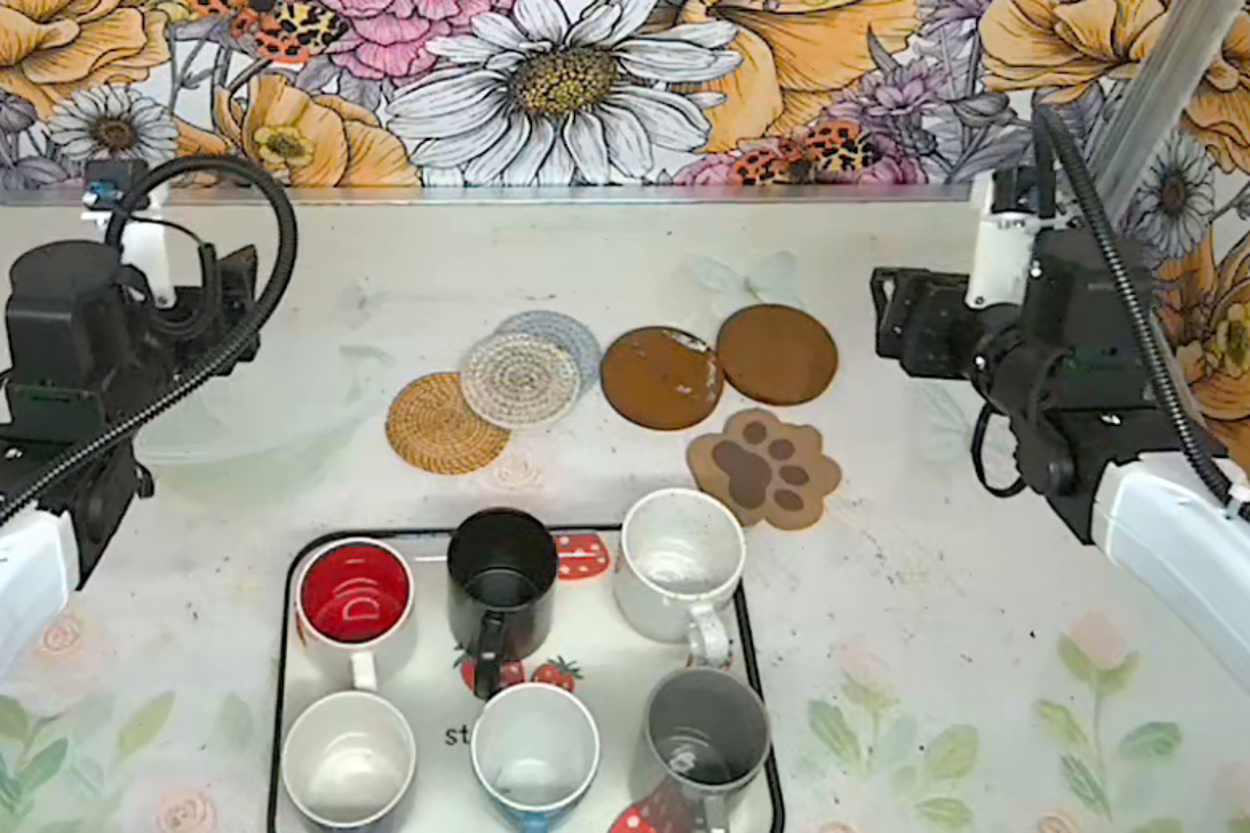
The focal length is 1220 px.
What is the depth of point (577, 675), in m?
0.913
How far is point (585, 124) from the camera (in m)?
1.227
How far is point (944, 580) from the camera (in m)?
0.975
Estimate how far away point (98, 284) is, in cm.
63.7
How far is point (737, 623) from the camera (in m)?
0.931
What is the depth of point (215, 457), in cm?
104.3
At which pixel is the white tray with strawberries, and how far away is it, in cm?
(388, 755), 85.4 cm
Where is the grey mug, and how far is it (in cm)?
(709, 732), 84.9 cm
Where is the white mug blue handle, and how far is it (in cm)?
(536, 753), 85.7 cm
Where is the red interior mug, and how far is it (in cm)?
(356, 593), 93.2 cm
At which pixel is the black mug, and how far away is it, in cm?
(502, 564), 92.1 cm
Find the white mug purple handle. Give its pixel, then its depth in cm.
(350, 758), 86.0 cm
